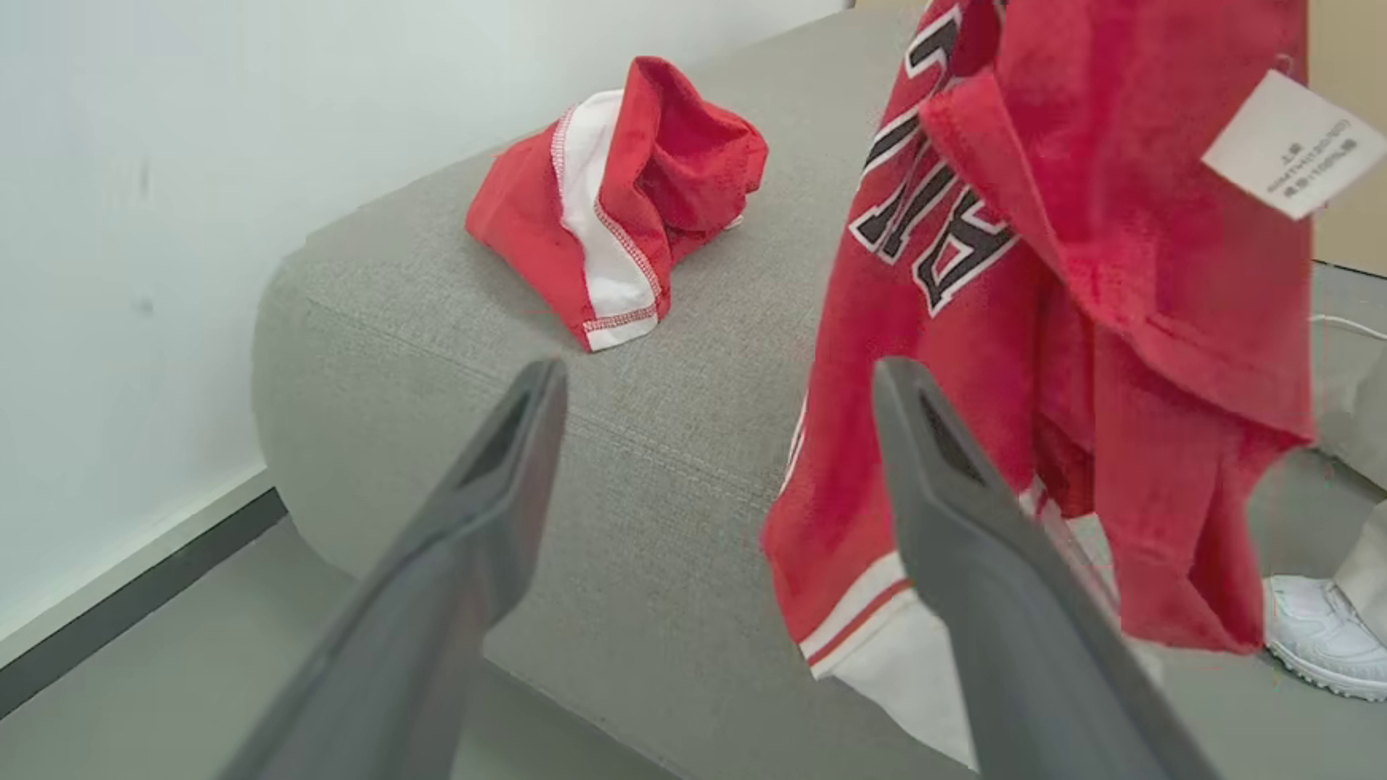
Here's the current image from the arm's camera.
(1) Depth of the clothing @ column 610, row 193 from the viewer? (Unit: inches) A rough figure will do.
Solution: 15
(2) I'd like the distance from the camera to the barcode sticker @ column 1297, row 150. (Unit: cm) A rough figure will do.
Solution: 18
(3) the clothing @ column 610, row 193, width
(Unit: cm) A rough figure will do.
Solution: 14
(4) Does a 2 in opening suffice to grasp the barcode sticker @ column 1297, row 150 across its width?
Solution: yes
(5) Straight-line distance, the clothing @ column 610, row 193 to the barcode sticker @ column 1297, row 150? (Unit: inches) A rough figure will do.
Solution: 11
